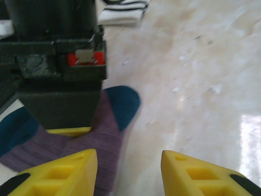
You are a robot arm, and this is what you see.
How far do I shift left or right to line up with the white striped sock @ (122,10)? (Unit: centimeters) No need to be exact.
left: 1
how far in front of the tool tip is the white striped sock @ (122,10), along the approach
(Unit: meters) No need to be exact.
0.23
